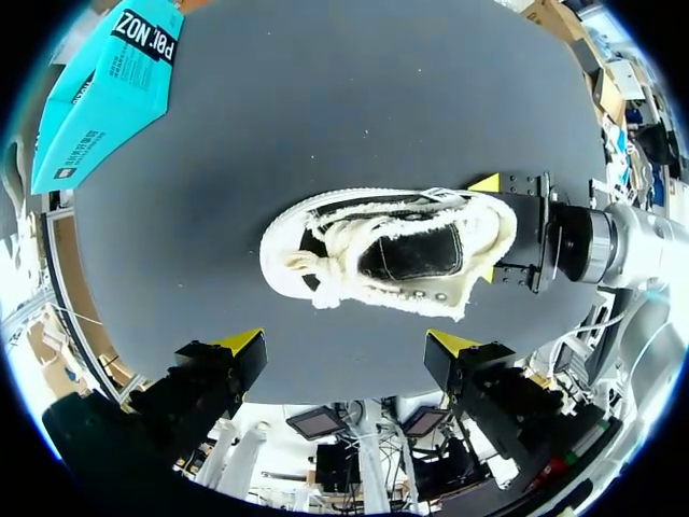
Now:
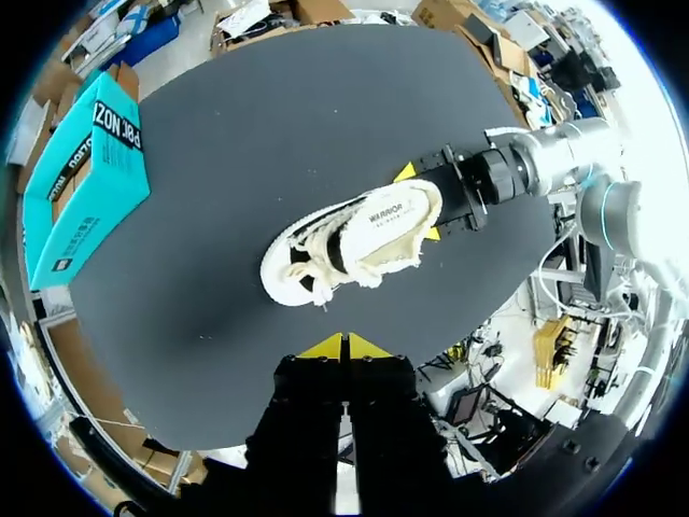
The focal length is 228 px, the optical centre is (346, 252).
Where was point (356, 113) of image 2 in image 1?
[451, 87]
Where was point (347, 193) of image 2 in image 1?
[405, 182]
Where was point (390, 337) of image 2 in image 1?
[384, 363]
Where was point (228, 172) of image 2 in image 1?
[261, 106]
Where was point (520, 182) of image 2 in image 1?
[605, 272]
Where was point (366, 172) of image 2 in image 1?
[439, 165]
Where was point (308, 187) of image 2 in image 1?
[357, 157]
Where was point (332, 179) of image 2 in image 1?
[392, 157]
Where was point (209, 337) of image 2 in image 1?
[188, 291]
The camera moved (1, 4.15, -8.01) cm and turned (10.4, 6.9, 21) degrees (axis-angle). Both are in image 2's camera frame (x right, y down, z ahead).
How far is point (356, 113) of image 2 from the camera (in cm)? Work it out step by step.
In image 1: (451, 87)
Lens distortion: too large to triangulate
Estimated depth: about 31.7 cm
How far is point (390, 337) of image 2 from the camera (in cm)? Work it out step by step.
In image 1: (384, 363)
Lens distortion: too large to triangulate
Estimated depth: about 33.8 cm
